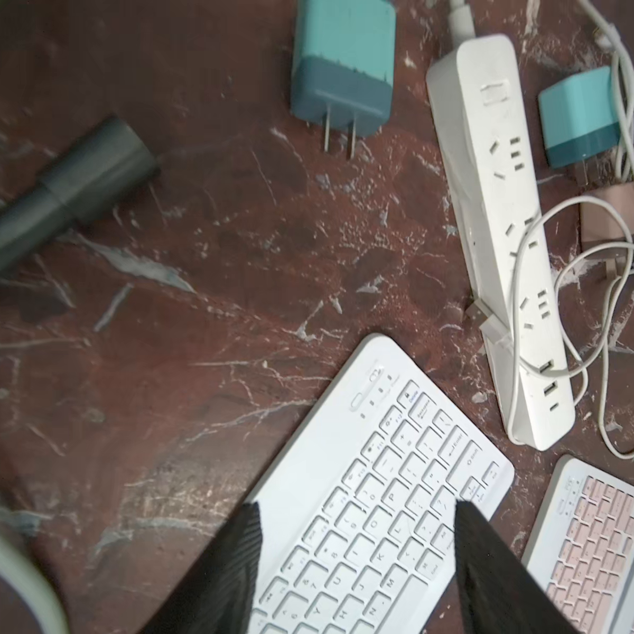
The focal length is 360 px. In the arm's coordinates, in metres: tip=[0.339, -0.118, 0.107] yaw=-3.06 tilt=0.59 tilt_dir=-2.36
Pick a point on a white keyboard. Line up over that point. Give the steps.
White keyboard: pixel (385, 454)
Where the gripper would land: (271, 408)
Error right in the picture ≈ 0.062 m
Error up in the picture ≈ -0.034 m
Picture right, in the arm's axes = (cos(yaw), sin(yaw)) = (cos(-3.06), sin(-3.06)) = (-0.997, -0.082)
Picture up, in the arm's axes = (-sin(yaw), cos(yaw)) = (0.082, -0.997)
Move = error right · picture right + error up · picture up = 0.062 · (-0.997, -0.082) + (-0.034) · (0.082, -0.997) = (-0.065, 0.029) m
New position = tip + move = (0.339, -0.118) + (-0.065, 0.029) = (0.274, -0.089) m
Length of the move = √((-0.065)² + 0.029²) = 0.071 m
Lined up to begin with (within 0.02 m)? 0.071 ≥ 0.02, so no
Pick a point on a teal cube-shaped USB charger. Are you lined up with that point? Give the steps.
Teal cube-shaped USB charger: pixel (343, 49)
Where the gripper would land: (271, 408)
Error right in the picture ≈ 0.027 m
Error up in the picture ≈ 0.146 m
Picture right, in the arm's axes = (cos(yaw), sin(yaw)) = (cos(-3.06), sin(-3.06)) = (-0.997, -0.082)
Picture up, in the arm's axes = (-sin(yaw), cos(yaw)) = (0.082, -0.997)
Move = error right · picture right + error up · picture up = 0.027 · (-0.997, -0.082) + 0.146 · (0.082, -0.997) = (-0.015, -0.148) m
New position = tip + move = (0.339, -0.118) + (-0.015, -0.148) = (0.324, -0.266) m
Length of the move = √((-0.015)² + (-0.148)²) = 0.149 m
Lined up (within 0.02 m)? 0.149 ≥ 0.02, so no
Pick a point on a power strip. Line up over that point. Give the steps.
Power strip: pixel (474, 86)
Where the gripper would land: (271, 408)
Error right in the picture ≈ 0.097 m
Error up in the picture ≈ 0.148 m
Picture right, in the arm's axes = (cos(yaw), sin(yaw)) = (cos(-3.06), sin(-3.06)) = (-0.997, -0.082)
Picture up, in the arm's axes = (-sin(yaw), cos(yaw)) = (0.082, -0.997)
Move = error right · picture right + error up · picture up = 0.097 · (-0.997, -0.082) + 0.148 · (0.082, -0.997) = (-0.085, -0.156) m
New position = tip + move = (0.339, -0.118) + (-0.085, -0.156) = (0.254, -0.274) m
Length of the move = √((-0.085)² + (-0.156)²) = 0.178 m
Lined up to begin with (within 0.02 m)? 0.178 ≥ 0.02, so no
